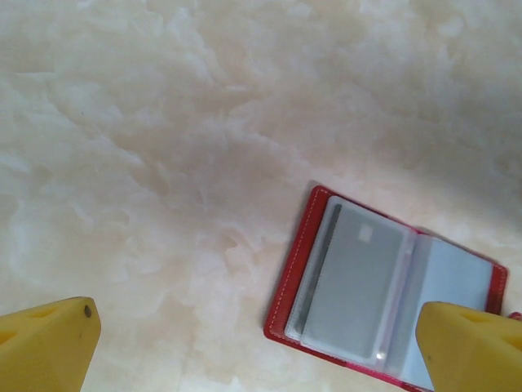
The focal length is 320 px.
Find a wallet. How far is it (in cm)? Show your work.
Pixel: (361, 273)
Edges: (360, 372), (414, 228)
Span in pixels = √((414 − 360)² + (372 − 228)²) = 154 px
Real span ≈ 10.3 cm
Distance from the camera = focal length × real span / span in pixels = 320 × 10.3 / 154 = 21.4 cm
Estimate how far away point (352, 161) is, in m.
0.234
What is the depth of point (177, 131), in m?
0.215
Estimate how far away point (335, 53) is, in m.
0.247
